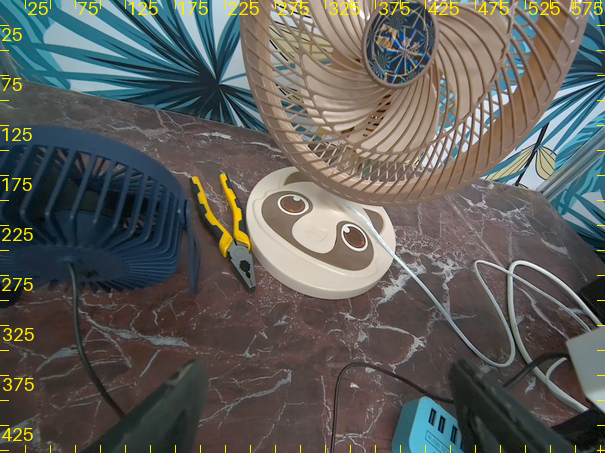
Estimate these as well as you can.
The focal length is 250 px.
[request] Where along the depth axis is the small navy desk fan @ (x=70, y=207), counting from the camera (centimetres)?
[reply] 16.3 centimetres
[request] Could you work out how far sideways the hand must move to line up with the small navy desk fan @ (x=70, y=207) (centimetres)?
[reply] 16.5 centimetres left
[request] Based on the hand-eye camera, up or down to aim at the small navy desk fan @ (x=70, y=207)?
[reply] Up
